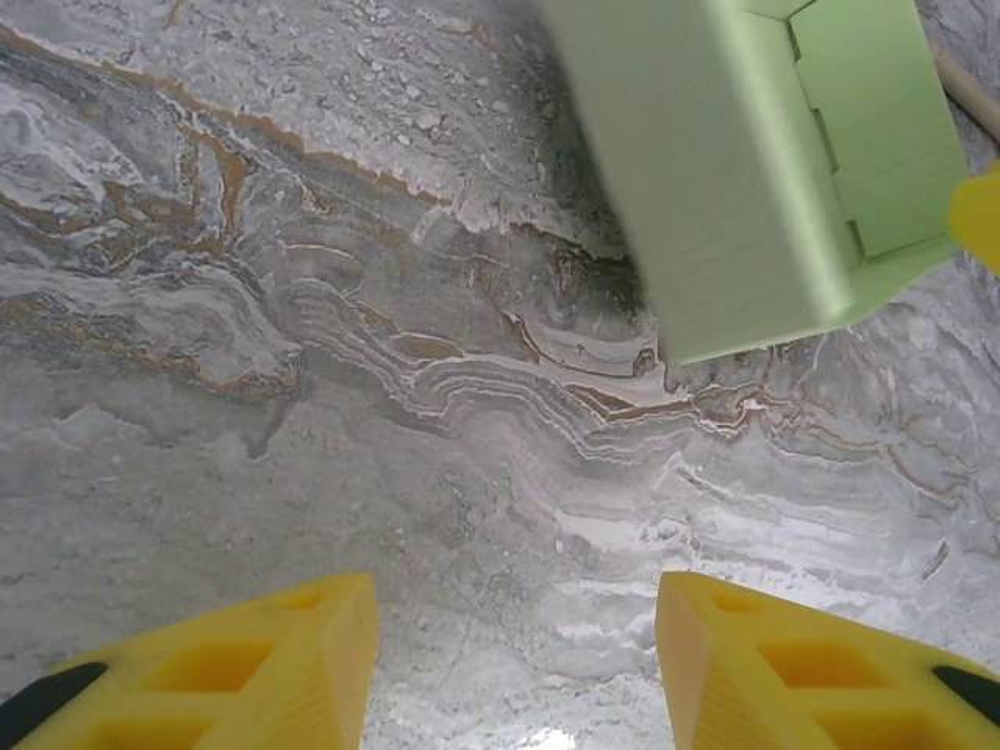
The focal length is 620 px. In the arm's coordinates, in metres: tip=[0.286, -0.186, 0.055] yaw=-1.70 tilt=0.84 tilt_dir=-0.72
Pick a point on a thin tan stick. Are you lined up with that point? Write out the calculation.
Thin tan stick: pixel (964, 92)
Spot straight below the gripper: (411, 581)
Error right in the image: about 0.293 m
Error up in the image: about 0.225 m
Image right, in the arm's axes = (cos(yaw), sin(yaw)) = (cos(-1.70), sin(-1.70)) = (-0.129, -0.992)
Image up, in the arm's axes = (-sin(yaw), cos(yaw)) = (0.992, -0.129)
Move = error right * image right + error up * image up = 0.293 * (-0.129, -0.992) + 0.225 * (0.992, -0.129) = (0.185, -0.320) m
New position = tip + move = (0.286, -0.186) + (0.185, -0.320) = (0.471, -0.506) m
Length of the move = sqrt(0.185^2 + (-0.320)^2) = 0.370 m
Lined up (within 0.02 m)? 0.370 >= 0.02, so no
